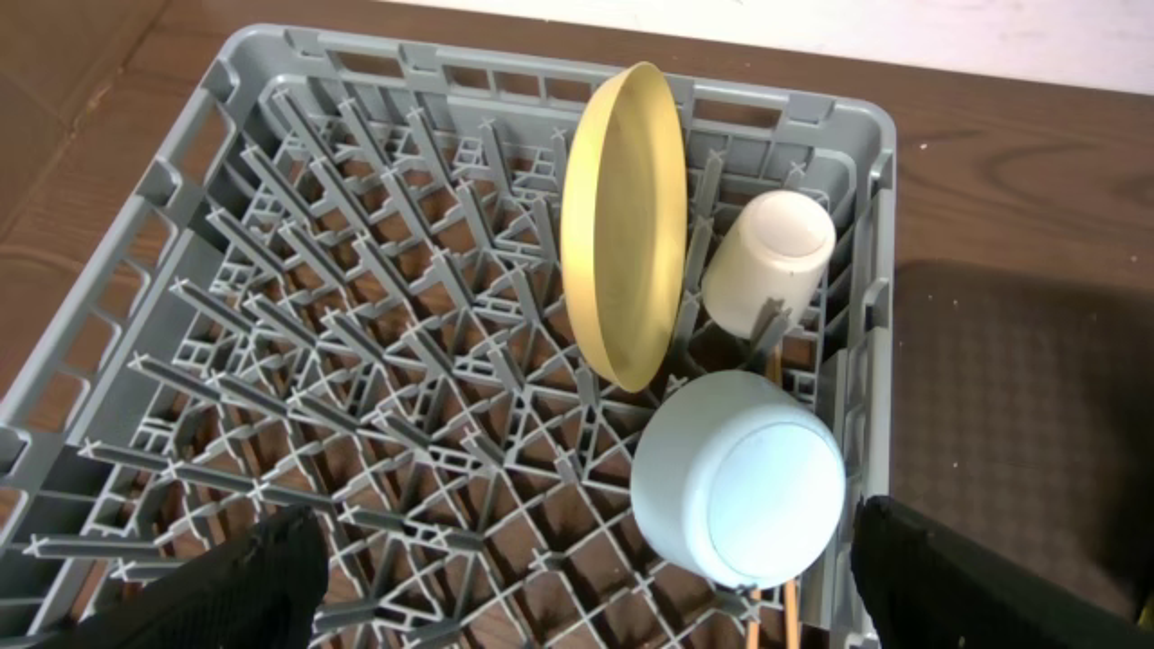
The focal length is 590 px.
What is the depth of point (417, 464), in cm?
40.0
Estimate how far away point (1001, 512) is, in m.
0.38
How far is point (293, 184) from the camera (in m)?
0.49
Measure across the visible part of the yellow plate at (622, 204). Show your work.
Physical span ≈ 16.9 cm
Opposite edges: (623, 71), (623, 388)
Span in pixels = 388 − 71 = 317 px
